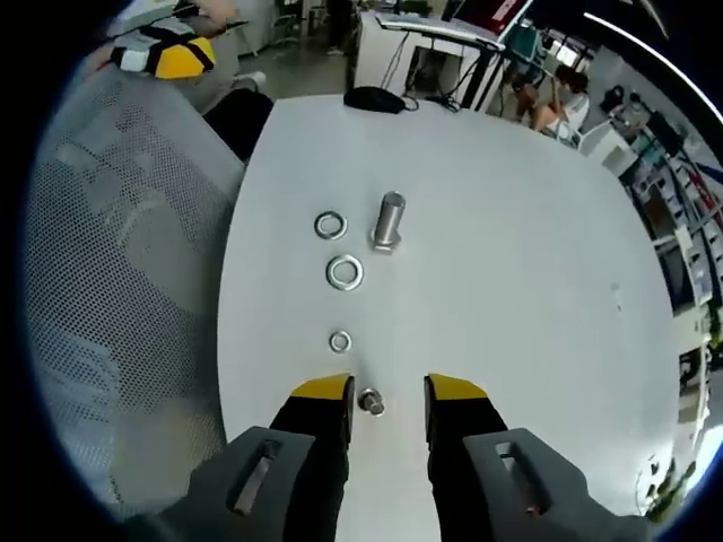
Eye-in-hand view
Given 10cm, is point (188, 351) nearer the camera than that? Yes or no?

No

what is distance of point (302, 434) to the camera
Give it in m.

0.062m

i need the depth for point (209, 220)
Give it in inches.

9.3in

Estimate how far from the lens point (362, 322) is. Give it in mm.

212mm

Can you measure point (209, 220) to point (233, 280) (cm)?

9.8cm

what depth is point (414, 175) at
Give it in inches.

11.7in

